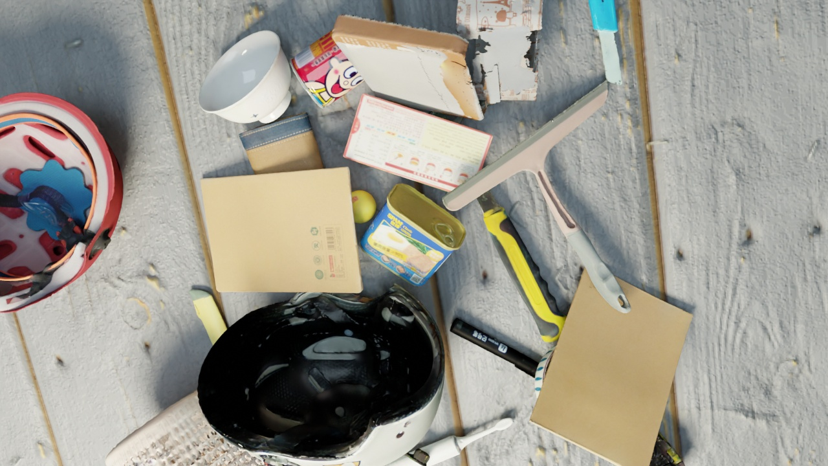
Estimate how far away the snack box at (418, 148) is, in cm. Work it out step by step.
Opposite edges: (352, 124), (482, 166)
Actual size ≈ 15.8 cm
Size in the image = √((482 - 352)² + (166 - 124)²) = 137 px
Focal length ≈ 590 px
Depth = focal length × actual size / size in the image = 590 × 15.8 / 137 = 68.0 cm
